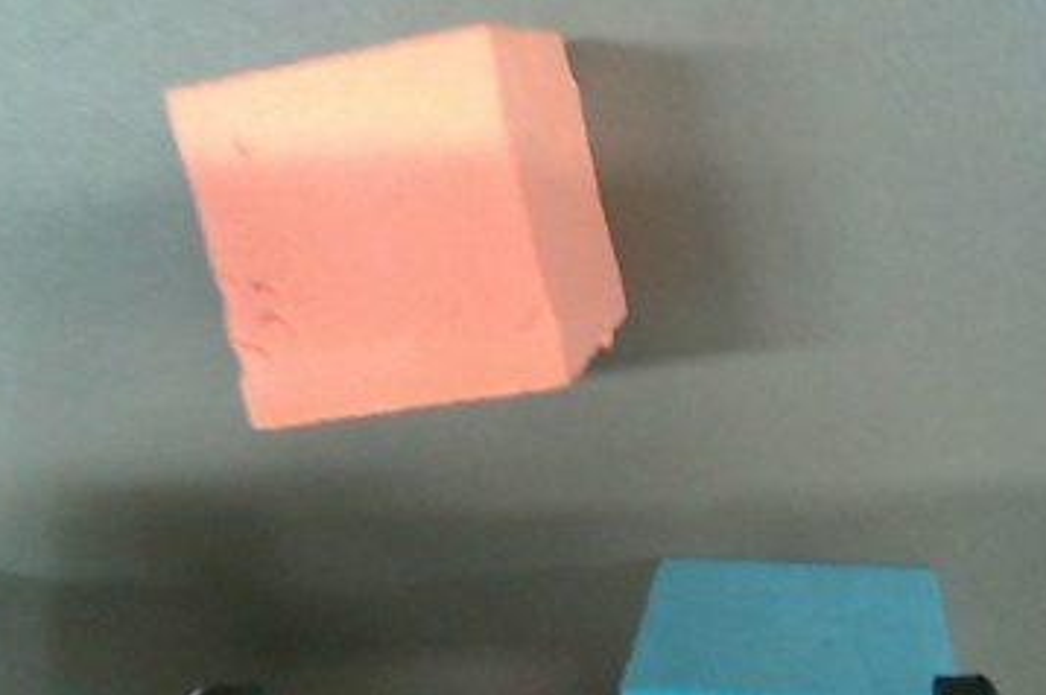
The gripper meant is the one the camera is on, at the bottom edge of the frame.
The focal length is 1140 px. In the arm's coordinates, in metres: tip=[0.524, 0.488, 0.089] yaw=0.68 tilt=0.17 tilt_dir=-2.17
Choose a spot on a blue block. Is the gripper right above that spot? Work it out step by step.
Blue block: at (778, 678)
Spot straight below the gripper: (692, 486)
Offset right in the image ≈ 0.023 m
Offset up in the image ≈ -0.012 m
Image right, in the arm's axes = (cos(yaw), sin(yaw)) = (cos(0.68), sin(0.68)) = (0.778, 0.629)
Image up, in the arm's axes = (-sin(yaw), cos(yaw)) = (-0.629, 0.778)
Move = offset right * image right + offset up * image up = 0.023 * (0.778, 0.629) + (-0.012) * (-0.629, 0.778) = (0.025, 0.005) m
Target = tip + move = (0.524, 0.488) + (0.025, 0.005) = (0.549, 0.493) m
Length of the move = sqrt(0.025^2 + 0.005^2) = 0.025 m
Lined up (within 0.02 m)? 0.025 >= 0.02, so no
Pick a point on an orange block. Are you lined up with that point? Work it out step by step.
Orange block: at (410, 246)
Spot straight below the gripper: (692, 486)
Offset right in the image ≈ -0.038 m
Offset up in the image ≈ 0.061 m
Image right, in the arm's axes = (cos(yaw), sin(yaw)) = (cos(0.68), sin(0.68)) = (0.778, 0.629)
Image up, in the arm's axes = (-sin(yaw), cos(yaw)) = (-0.629, 0.778)
Move = offset right * image right + offset up * image up = -0.038 * (0.778, 0.629) + 0.061 * (-0.629, 0.778) = (-0.068, 0.024) m
Target = tip + move = (0.524, 0.488) + (-0.068, 0.024) = (0.456, 0.512) m
Length of the move = sqrt((-0.068)^2 + 0.024^2) = 0.072 m
Lined up (within 0.02 m)? 0.072 >= 0.02, so no
